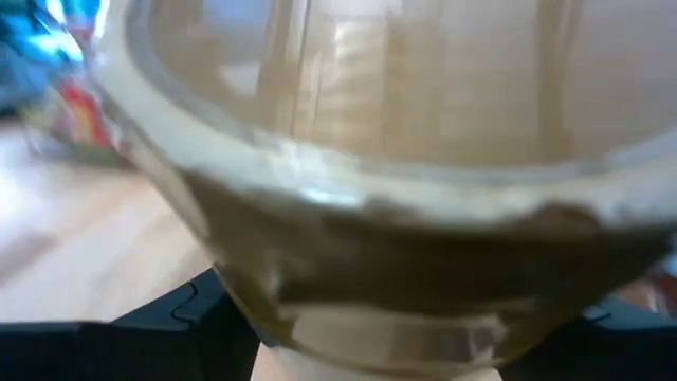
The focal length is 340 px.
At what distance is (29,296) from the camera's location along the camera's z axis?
0.23 metres

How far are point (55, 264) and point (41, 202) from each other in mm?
96

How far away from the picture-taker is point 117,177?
381 millimetres

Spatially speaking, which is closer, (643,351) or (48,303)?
(643,351)

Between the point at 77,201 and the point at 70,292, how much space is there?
0.13 metres

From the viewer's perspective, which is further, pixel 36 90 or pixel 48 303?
pixel 36 90

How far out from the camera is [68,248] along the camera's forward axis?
10.76 inches

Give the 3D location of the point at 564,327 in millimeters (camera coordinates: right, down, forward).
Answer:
(41, 25, 63)

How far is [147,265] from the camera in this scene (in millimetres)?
276

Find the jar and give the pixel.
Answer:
(402, 159)

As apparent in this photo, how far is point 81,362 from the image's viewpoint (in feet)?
0.12

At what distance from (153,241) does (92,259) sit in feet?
0.15

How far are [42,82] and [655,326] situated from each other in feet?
1.48

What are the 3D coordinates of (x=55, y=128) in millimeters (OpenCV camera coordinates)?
(-296, -68, 352)

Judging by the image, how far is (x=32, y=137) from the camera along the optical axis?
1.199 feet

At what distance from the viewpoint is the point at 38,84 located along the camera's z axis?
328 millimetres

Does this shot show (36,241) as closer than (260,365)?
No

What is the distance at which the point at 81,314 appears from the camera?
22.5 centimetres
